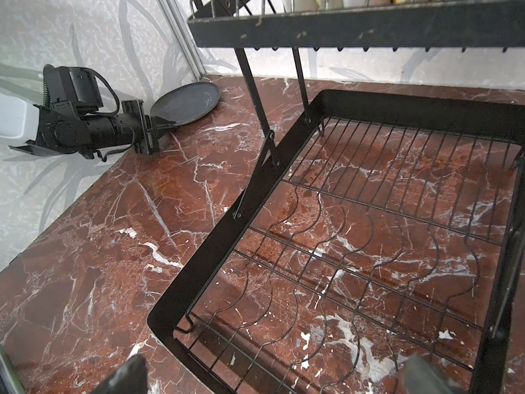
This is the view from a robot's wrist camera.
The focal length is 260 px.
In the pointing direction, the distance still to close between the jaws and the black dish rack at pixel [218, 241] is 0.218 metres.
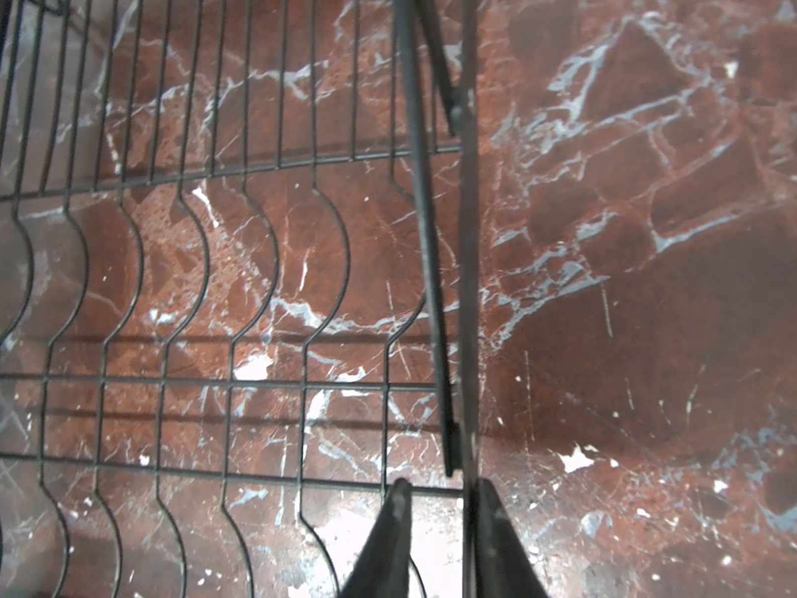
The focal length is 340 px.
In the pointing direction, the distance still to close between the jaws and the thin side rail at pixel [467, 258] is 0.085 metres.
